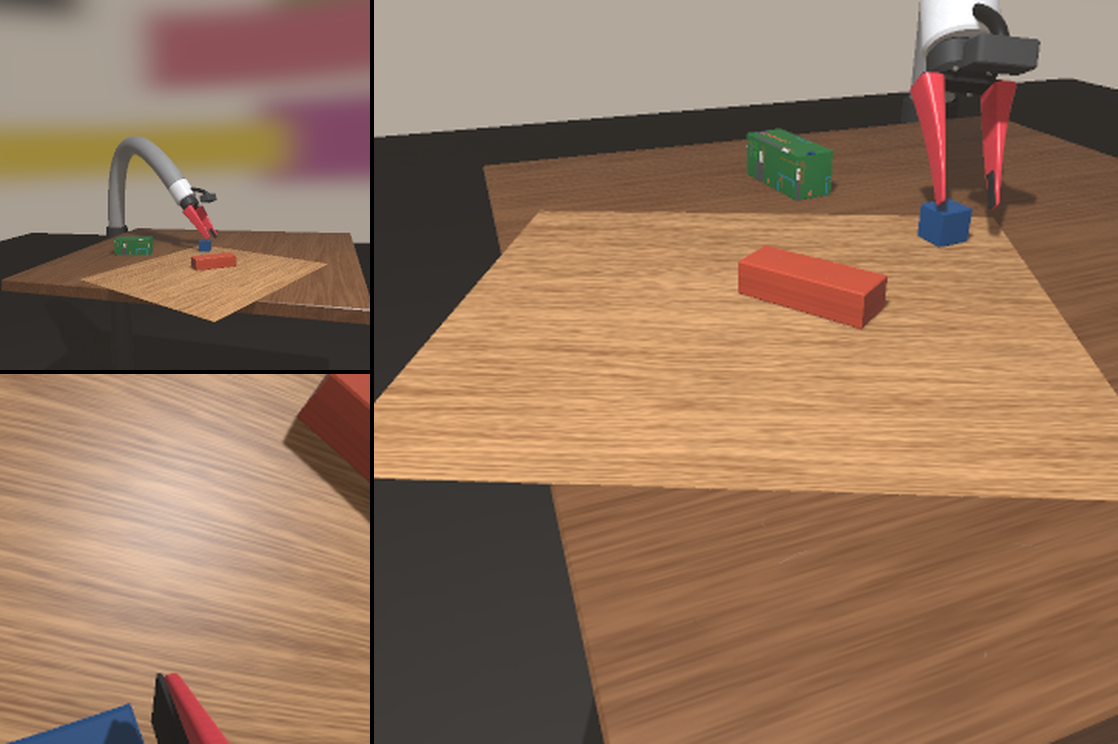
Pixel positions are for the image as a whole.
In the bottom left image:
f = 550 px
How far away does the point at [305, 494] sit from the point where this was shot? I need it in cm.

approximately 21 centimetres

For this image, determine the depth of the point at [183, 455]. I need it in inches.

approximately 8 inches

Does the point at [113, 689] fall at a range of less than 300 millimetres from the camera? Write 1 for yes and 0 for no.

1

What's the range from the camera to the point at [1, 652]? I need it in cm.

approximately 14 centimetres

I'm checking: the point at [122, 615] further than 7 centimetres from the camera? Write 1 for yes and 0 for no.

1

